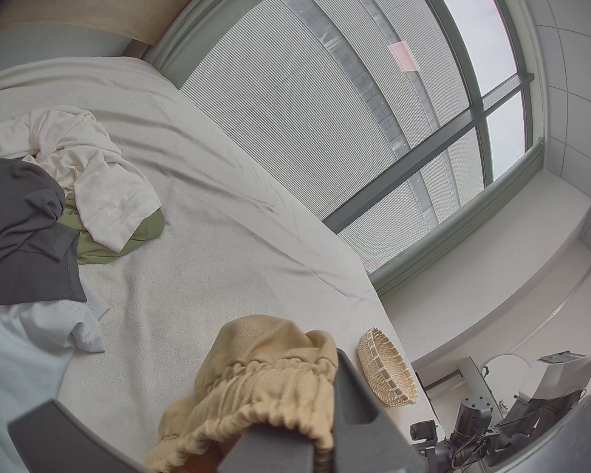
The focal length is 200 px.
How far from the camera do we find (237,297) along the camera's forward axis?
13.65 inches

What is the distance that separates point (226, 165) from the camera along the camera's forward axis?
0.69 meters

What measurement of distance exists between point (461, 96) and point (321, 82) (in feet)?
3.85

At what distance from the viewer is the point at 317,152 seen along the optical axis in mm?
1217

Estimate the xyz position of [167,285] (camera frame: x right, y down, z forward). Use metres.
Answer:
(-0.189, 0.069, 0.258)

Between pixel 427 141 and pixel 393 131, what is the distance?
315 mm

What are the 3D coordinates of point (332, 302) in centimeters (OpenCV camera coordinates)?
(12.3, 22.4, 63.7)

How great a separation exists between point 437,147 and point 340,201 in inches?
33.47

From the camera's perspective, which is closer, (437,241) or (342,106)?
(342,106)

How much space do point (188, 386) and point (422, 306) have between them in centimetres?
206.2

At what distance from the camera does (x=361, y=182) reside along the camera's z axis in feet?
4.61

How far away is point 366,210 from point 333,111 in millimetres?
723

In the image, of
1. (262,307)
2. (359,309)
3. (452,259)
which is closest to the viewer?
(262,307)

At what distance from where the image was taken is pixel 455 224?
57.72 inches

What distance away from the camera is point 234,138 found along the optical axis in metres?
1.07

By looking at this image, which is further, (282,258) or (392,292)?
(392,292)

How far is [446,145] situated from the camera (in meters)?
1.13

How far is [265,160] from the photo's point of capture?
118.7 cm

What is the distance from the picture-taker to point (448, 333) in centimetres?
134.4

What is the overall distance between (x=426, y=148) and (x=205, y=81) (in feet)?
4.93

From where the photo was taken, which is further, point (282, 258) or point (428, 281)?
point (428, 281)

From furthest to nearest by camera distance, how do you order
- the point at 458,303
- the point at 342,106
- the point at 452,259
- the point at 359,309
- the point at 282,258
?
the point at 452,259, the point at 458,303, the point at 342,106, the point at 359,309, the point at 282,258

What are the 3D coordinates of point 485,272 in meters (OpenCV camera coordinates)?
(1.806, 0.327, 1.343)
